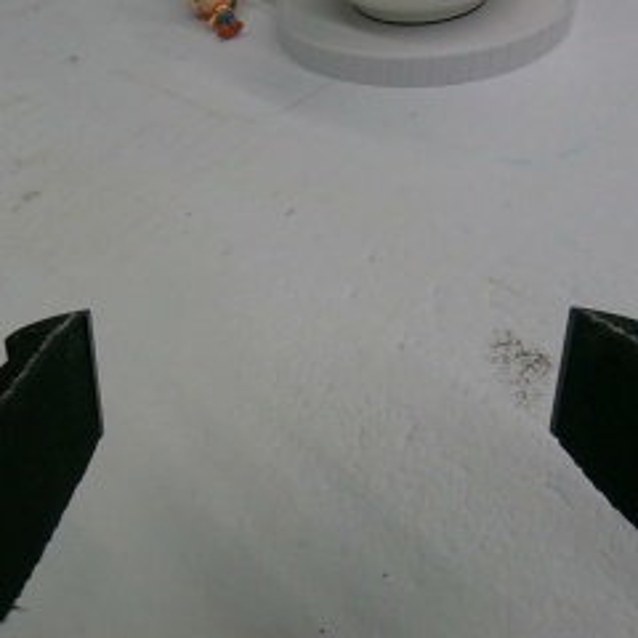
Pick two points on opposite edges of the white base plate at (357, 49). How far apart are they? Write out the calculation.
Physical span ≈ 14.4 cm
Opposite edges: (283, 43), (556, 43)
Span in pixels = 556 − 283 = 273 px
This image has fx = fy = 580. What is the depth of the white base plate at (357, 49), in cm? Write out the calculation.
Depth = focal length × physical span / span in pixels = 580 × 14.4 / 273 = 30.6 cm
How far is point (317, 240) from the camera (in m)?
0.225
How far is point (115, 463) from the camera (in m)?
0.173
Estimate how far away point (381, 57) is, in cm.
28.7
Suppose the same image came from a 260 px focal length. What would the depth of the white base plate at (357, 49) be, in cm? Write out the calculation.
Depth = focal length × physical span / span in pixels = 260 × 14.4 / 273 = 13.7 cm
